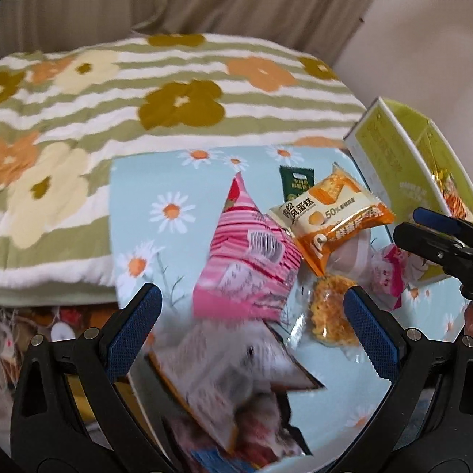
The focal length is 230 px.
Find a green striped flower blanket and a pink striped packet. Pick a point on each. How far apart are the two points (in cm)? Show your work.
Green striped flower blanket: at (107, 102), depth ≈ 49.5 cm
Pink striped packet: at (249, 263), depth ≈ 16.2 cm
Difference across the image ≈ 58.3 cm
Depth difference = 49.5 - 16.2 = 33.3 cm
Distance = √(difference across the image² + depth difference²) = √(58.3² + 33.3²) = 67.1 cm
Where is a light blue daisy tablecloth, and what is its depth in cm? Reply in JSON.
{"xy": [166, 190], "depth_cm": 25.4}
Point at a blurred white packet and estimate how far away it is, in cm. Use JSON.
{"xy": [238, 369], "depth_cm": 12.7}
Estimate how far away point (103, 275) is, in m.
0.34
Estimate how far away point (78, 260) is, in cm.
31.8
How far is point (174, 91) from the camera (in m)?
0.58
